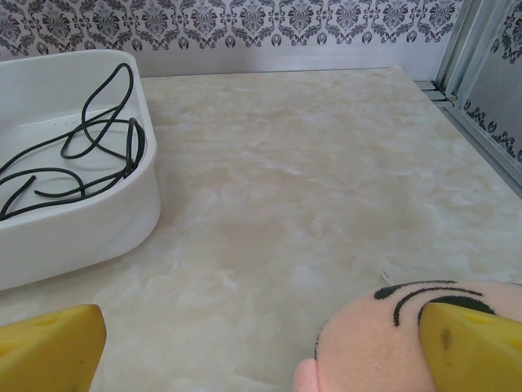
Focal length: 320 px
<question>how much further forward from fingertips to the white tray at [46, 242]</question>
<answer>0.077 metres</answer>
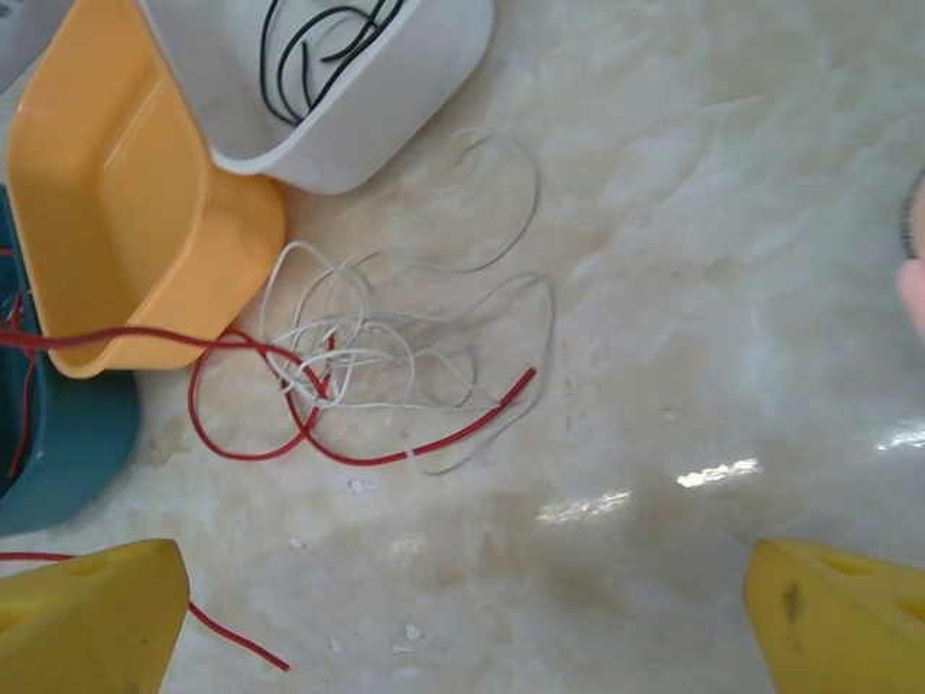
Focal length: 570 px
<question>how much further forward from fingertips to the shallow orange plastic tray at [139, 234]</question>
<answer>0.336 metres</answer>
